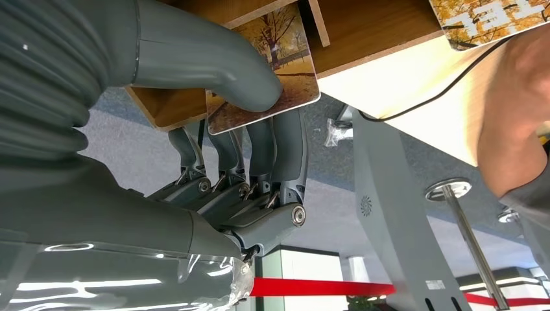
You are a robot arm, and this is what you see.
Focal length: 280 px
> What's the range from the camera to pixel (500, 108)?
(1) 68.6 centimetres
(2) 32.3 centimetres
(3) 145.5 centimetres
(2)
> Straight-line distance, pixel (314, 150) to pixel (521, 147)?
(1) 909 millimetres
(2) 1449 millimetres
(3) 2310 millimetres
(2)
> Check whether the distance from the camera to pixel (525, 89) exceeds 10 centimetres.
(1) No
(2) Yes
(2)
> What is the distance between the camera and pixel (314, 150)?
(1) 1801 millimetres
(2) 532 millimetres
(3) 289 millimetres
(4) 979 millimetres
(1)
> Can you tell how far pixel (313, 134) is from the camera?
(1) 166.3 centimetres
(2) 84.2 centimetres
(1)
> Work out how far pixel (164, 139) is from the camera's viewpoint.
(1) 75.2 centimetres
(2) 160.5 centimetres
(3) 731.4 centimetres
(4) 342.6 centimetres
(2)
